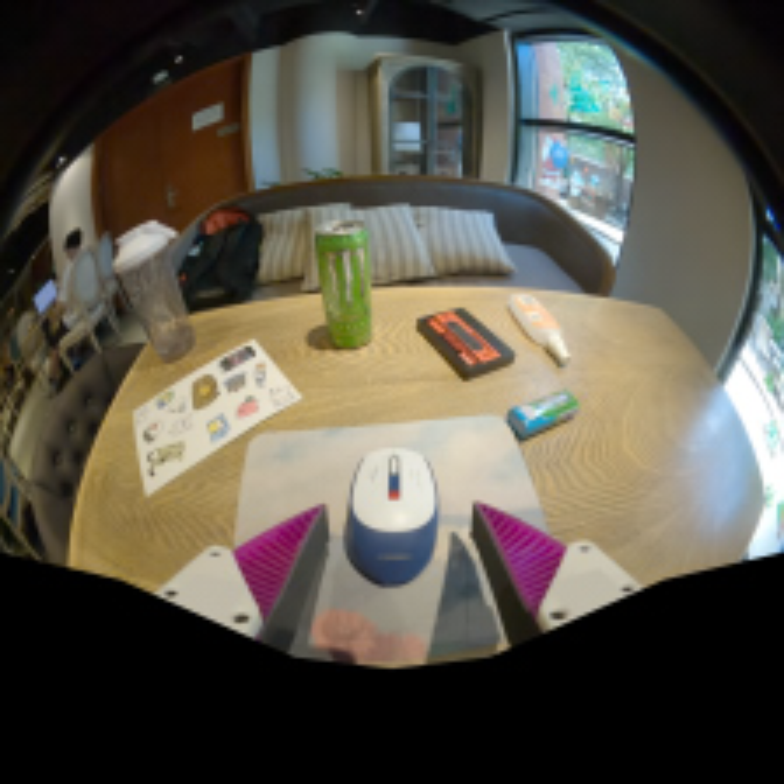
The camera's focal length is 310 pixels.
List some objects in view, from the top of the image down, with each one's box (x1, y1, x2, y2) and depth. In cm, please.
- gray sofa: [172, 175, 616, 301], 115.1 cm
- striped pillow: [301, 203, 438, 290], 101.6 cm
- striped pillow: [301, 203, 350, 290], 107.7 cm
- striped pillow: [413, 206, 514, 276], 104.1 cm
- striped pillow: [256, 206, 308, 284], 111.1 cm
- black backpack: [178, 206, 262, 312], 94.9 cm
- green beverage can: [315, 220, 371, 346], 28.7 cm
- clear plastic cup: [116, 231, 196, 360], 27.1 cm
- white and orange bottle: [508, 294, 570, 368], 41.3 cm
- black and red box: [416, 308, 514, 378], 36.8 cm
- white sticker sheet: [133, 340, 301, 497], 33.1 cm
- mouse pad: [234, 416, 546, 665], 17.6 cm
- white and blue computer mouse: [346, 448, 438, 584], 19.6 cm

